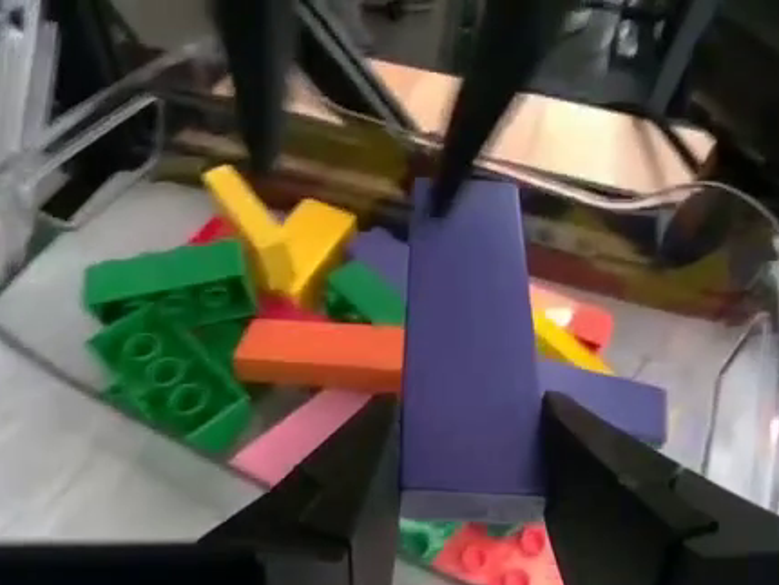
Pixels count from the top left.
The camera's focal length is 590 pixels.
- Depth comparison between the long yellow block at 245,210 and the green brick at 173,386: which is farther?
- the long yellow block
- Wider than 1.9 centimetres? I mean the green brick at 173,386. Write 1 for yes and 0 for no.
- 1
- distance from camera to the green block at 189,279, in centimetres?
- 23.9 centimetres
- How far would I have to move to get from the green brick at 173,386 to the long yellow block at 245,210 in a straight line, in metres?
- 0.087 metres
